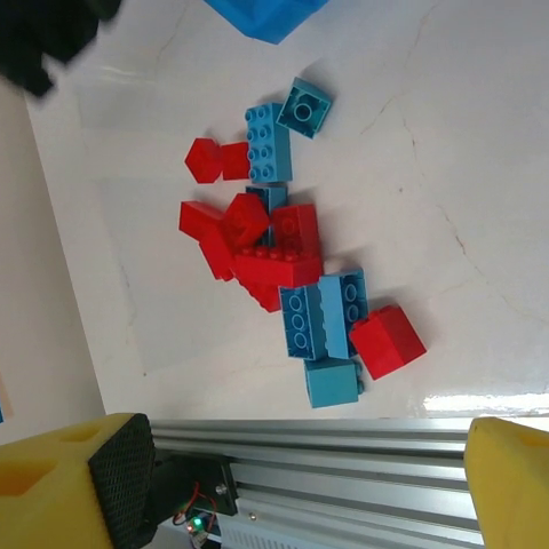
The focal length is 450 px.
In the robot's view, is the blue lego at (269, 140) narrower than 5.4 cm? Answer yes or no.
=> Yes.
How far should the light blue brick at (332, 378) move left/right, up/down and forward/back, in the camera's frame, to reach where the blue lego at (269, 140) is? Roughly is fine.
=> Left: 5 cm; up: 19 cm; forward: 2 cm.
